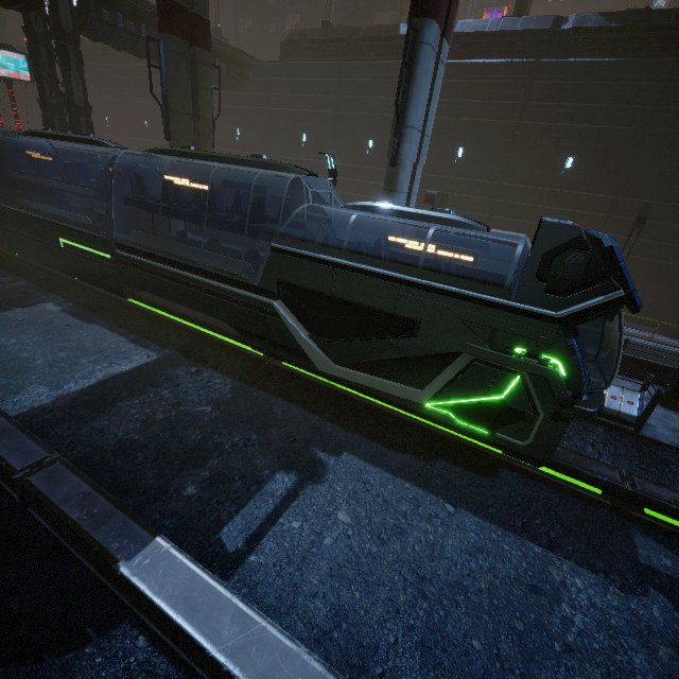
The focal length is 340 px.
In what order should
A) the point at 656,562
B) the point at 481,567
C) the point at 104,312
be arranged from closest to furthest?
the point at 481,567, the point at 656,562, the point at 104,312

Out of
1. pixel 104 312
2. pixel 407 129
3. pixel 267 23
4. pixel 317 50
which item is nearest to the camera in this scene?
pixel 407 129

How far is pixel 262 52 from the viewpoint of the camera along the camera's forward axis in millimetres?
36500

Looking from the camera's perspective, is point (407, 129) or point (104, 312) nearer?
point (407, 129)

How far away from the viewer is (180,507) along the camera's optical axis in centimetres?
648

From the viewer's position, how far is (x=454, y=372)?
7652 millimetres

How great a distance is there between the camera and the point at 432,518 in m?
6.96

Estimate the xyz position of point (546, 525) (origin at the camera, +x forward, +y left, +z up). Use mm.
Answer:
(7152, -4370, -3923)

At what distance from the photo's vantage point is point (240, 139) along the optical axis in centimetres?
2845

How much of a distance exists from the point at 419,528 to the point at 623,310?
2101 cm

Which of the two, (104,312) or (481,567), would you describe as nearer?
(481,567)

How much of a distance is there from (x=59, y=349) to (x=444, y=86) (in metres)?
23.7

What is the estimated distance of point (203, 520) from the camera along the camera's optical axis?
630 centimetres

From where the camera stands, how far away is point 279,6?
112 feet

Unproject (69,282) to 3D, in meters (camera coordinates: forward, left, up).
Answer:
(16.00, 12.73, 2.67)

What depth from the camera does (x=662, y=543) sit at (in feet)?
23.3

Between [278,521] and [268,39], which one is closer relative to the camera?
[278,521]

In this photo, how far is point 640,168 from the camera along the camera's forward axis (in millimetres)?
17688

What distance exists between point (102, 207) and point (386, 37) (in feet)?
65.4

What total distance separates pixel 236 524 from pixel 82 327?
33.8 feet

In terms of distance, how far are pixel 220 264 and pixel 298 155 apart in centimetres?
2113

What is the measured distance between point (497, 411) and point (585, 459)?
278 cm

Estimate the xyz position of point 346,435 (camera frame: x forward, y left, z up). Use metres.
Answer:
(8.88, -0.18, -2.51)
